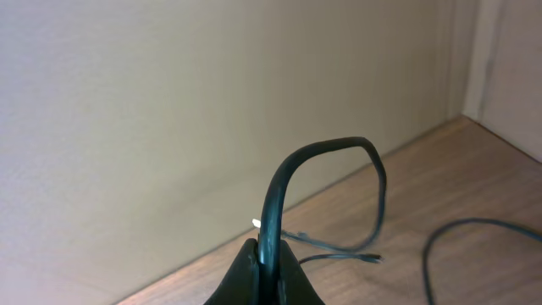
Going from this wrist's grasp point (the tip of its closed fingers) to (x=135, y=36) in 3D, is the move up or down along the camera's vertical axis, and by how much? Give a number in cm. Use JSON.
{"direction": "up", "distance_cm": 14.9}

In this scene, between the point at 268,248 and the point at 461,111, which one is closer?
the point at 268,248

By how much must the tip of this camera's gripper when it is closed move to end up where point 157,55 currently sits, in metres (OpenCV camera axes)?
(-0.116, -0.136, 0.192)

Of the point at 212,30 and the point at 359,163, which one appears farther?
the point at 359,163

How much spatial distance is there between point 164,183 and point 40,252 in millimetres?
226

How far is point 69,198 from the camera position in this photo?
1.218ft

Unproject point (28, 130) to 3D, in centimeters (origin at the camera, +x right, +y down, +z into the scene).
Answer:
(-26.3, -2.4, 29.7)

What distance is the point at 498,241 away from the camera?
0.369 meters

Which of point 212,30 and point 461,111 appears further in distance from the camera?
point 461,111

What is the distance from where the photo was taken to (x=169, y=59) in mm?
293

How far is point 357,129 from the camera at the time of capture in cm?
43.6

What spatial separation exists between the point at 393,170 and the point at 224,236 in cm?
33.8

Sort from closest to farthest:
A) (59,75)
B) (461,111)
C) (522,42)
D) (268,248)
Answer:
(268,248)
(59,75)
(522,42)
(461,111)

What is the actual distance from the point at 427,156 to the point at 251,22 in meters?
0.387

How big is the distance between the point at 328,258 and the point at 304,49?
0.324m

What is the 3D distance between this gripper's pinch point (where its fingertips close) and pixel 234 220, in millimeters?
425

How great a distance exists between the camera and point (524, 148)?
41.4 cm

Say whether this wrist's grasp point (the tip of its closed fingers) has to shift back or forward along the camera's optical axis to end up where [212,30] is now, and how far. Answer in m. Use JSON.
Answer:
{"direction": "forward", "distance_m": 0.191}

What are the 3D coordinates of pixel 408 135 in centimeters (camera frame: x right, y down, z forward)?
(24.9, -2.8, 48.4)

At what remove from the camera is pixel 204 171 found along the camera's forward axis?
0.409 metres

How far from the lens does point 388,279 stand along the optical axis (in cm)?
39.5

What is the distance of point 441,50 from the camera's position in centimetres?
37.8

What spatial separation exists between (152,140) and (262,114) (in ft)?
0.481

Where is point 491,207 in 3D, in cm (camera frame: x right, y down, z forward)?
(32.7, 8.1, 39.8)

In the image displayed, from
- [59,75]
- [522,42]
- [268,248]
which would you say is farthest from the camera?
[522,42]

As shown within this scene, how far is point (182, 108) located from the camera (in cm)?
33.4

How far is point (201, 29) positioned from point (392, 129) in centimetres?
34.0
